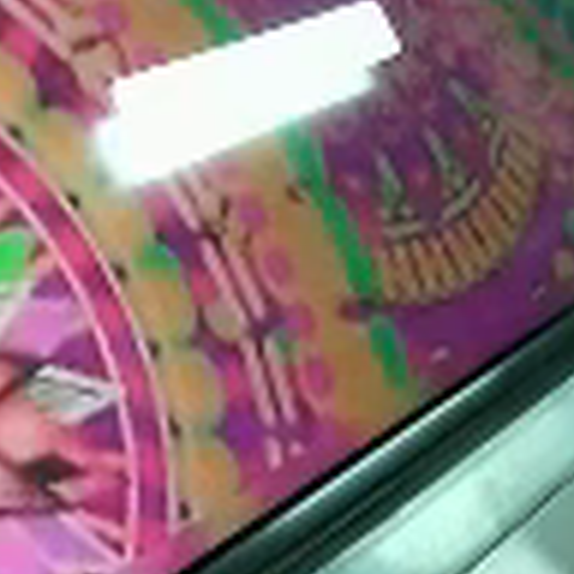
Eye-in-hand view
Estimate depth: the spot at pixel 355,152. ~26.7 inches
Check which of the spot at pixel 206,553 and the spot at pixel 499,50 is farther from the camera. the spot at pixel 499,50
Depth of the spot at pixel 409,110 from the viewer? ~28.2 inches
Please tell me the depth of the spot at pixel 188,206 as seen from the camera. ~23.2 inches
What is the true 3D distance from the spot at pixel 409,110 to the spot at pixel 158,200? ~7.3 inches
